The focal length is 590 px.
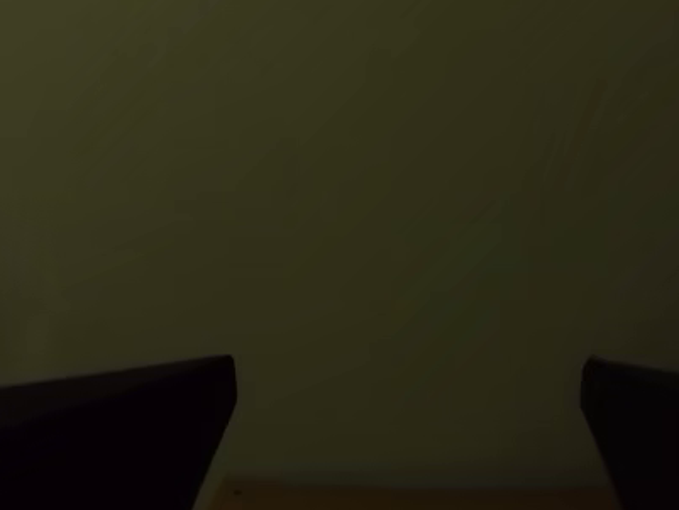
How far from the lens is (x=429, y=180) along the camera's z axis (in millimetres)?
554

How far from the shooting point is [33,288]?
0.650 m

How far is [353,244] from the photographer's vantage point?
1.903 feet

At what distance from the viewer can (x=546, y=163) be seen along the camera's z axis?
0.535 m

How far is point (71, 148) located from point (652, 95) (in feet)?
2.015

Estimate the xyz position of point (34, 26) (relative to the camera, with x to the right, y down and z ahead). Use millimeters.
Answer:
(-357, -252, 569)

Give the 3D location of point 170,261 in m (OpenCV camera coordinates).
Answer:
(-0.182, 0.009, 0.612)

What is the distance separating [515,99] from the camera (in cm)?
52.3

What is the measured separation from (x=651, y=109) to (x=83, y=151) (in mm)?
596

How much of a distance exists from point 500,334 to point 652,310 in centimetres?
16.9

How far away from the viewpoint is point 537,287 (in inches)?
22.33

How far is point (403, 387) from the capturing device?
2.011 feet

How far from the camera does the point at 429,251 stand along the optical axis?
57.2 centimetres

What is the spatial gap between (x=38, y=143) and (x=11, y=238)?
0.125 meters

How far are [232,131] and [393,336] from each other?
26.4cm

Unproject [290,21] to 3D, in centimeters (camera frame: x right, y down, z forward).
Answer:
(-5.1, -22.4, 53.2)

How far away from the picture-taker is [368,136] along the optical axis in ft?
1.808

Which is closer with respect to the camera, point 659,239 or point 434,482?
point 659,239

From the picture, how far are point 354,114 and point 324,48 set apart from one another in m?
0.071
